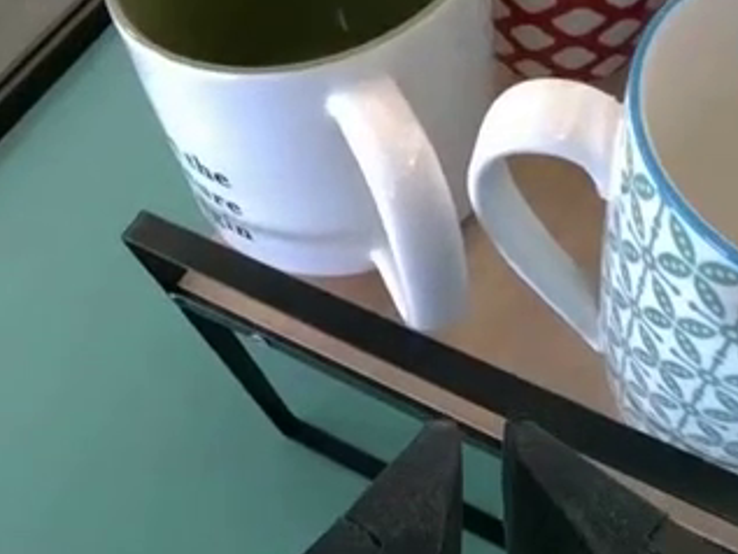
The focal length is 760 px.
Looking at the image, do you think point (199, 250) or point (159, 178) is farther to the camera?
point (159, 178)

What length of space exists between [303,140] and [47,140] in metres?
0.380

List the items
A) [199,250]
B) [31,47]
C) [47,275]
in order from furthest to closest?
[31,47]
[47,275]
[199,250]

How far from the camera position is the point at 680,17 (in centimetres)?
13.6

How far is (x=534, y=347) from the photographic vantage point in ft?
0.654

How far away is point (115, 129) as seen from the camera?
0.502m

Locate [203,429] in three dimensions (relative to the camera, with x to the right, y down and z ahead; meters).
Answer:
(-0.083, 0.077, 0.380)

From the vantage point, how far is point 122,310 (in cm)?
42.6

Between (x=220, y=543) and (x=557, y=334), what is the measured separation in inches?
8.62

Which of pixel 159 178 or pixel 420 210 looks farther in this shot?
pixel 159 178

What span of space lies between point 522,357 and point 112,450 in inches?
10.23

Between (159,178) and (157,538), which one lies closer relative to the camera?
(157,538)

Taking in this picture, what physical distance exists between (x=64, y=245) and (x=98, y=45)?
0.170 m

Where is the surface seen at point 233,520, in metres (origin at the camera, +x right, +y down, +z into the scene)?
(-0.063, 0.115, 0.354)

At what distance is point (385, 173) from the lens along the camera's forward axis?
0.162 metres

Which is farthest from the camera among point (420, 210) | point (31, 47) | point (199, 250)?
point (31, 47)

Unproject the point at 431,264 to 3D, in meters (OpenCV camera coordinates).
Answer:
(0.015, -0.003, 0.172)

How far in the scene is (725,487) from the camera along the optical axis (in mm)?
161

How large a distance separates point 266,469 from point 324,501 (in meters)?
0.034

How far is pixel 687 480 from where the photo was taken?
0.533 ft

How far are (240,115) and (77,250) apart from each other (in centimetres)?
30.9

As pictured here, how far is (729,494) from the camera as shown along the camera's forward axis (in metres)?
0.160

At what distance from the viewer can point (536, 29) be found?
23.8 centimetres
